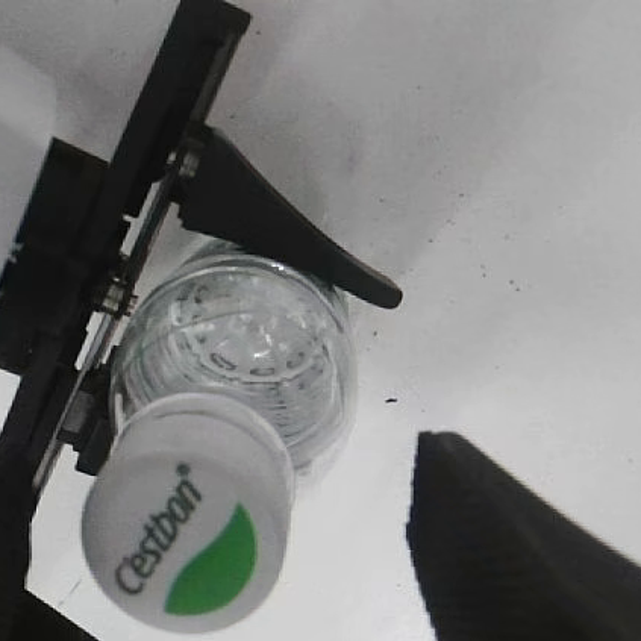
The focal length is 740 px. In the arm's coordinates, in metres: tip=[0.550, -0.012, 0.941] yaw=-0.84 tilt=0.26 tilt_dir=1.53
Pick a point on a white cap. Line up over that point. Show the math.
White cap: at (190, 500)
Where the gripper would land: (222, 492)
Offset right in the image ≈ -0.002 m
Offset up in the image ≈ 0.005 m
Image right, in the arm's axes = (cos(yaw), sin(yaw)) = (cos(-0.84), sin(-0.84)) = (0.667, -0.745)
Image up, in the arm's axes = (-sin(yaw), cos(yaw)) = (0.745, 0.667)
Move = offset right × image right + offset up × image up = -0.002 × (0.667, -0.745) + 0.005 × (0.745, 0.667) = (0.002, 0.005) m
New position = tip + move = (0.550, -0.012) + (0.002, 0.005) = (0.552, -0.007) m
Distance to move = √(0.002² + 0.005²) = 0.005 m
Lined up before moving (within 0.02 m)? 0.005 < 0.02, so yes
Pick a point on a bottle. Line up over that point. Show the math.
Bottle: at (234, 379)
Where the gripper would land: (222, 492)
Offset right in the image ≈ -0.006 m
Offset up in the image ≈ 0.004 m
Image right, in the arm's axes = (cos(yaw), sin(yaw)) = (cos(-0.84), sin(-0.84)) = (0.667, -0.745)
Image up, in the arm's axes = (-sin(yaw), cos(yaw)) = (0.745, 0.667)
Move = offset right × image right + offset up × image up = -0.006 × (0.667, -0.745) + 0.004 × (0.745, 0.667) = (-0.001, 0.007) m
New position = tip + move = (0.550, -0.012) + (-0.001, 0.007) = (0.549, -0.005) m
Distance to move = √((-0.001)² + 0.007²) = 0.007 m
Lined up before moving (within 0.02 m)? 0.007 < 0.02, so yes
